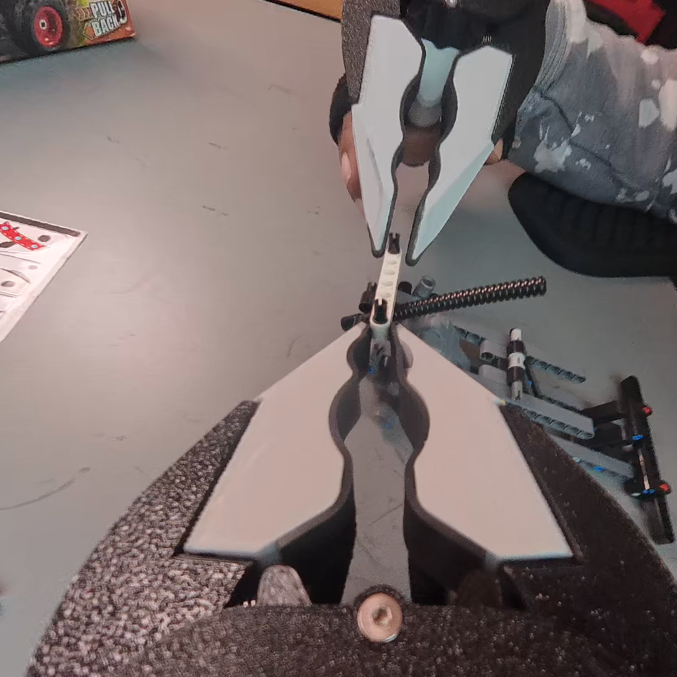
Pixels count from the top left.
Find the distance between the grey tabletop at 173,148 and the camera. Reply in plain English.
Relative to the camera, the grey tabletop at 173,148 sits at a depth of 0.311 m.
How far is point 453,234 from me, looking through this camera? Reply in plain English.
The camera sees point 453,234 at a depth of 0.308 m.
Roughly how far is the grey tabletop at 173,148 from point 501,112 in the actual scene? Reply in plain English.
The grey tabletop at 173,148 and point 501,112 are 0.237 m apart.
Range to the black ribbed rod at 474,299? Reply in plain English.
The distance from the camera to the black ribbed rod at 474,299 is 0.149 m.
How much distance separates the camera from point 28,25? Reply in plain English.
The photo places point 28,25 at a depth of 0.331 m.
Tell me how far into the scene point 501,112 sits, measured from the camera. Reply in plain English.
As far as I can tell, point 501,112 is 0.176 m from the camera.
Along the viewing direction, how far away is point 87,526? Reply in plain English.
The depth of point 87,526 is 0.159 m.
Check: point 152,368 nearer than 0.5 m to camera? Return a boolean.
true
